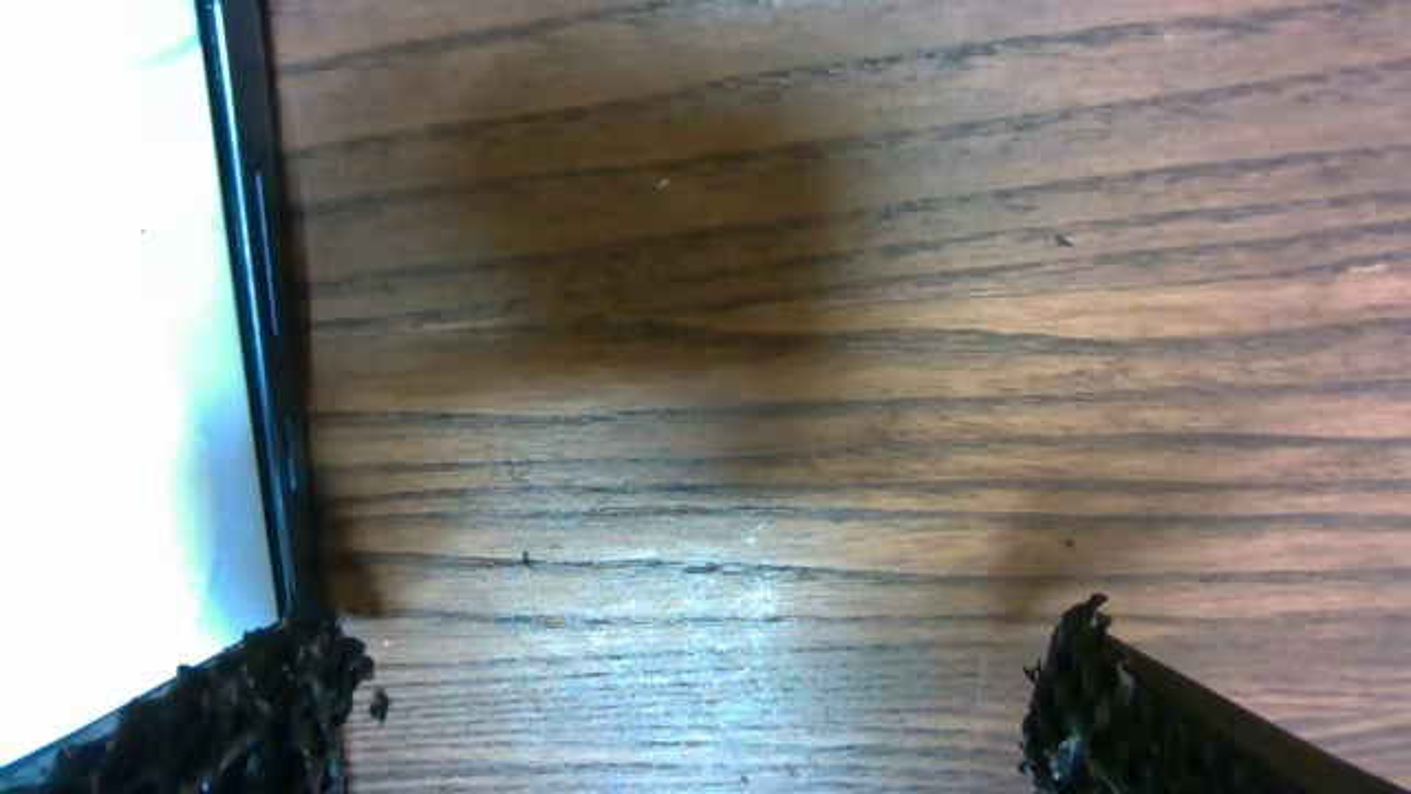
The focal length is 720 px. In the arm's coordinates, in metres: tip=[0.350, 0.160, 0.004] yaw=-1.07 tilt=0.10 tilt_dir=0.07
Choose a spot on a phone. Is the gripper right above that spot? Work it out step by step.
Phone: at (159, 554)
Where the gripper would land: (695, 597)
Gap right in the picture ≈ -0.079 m
Gap up in the picture ≈ 0.008 m
Picture right, in the arm's axes = (cos(yaw), sin(yaw)) = (cos(-1.07), sin(-1.07)) = (0.480, -0.877)
Picture up, in the arm's axes = (-sin(yaw), cos(yaw)) = (0.877, 0.480)
Move = gap right · picture right + gap up · picture up = -0.079 · (0.480, -0.877) + 0.008 · (0.877, 0.480) = (-0.031, 0.073) m
Target = tip + move = (0.350, 0.160) + (-0.031, 0.073) = (0.319, 0.233) m
Length of the move = √((-0.031)² + 0.073²) = 0.079 m
Lined up (within 0.02 m)? 0.079 ≥ 0.02, so no
